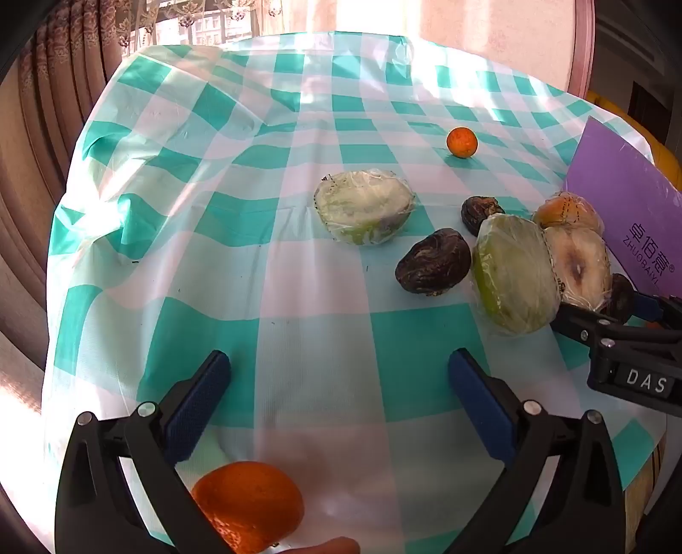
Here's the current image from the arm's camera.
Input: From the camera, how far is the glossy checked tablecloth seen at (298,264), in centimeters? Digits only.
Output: 15.3
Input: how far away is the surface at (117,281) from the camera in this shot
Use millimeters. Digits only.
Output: 128
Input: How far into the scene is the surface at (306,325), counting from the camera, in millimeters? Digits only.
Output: 128
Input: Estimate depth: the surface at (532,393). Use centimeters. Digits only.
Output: 9.8
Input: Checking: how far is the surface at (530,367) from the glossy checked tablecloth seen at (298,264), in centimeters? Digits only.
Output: 14.5
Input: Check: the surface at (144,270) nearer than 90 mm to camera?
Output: no
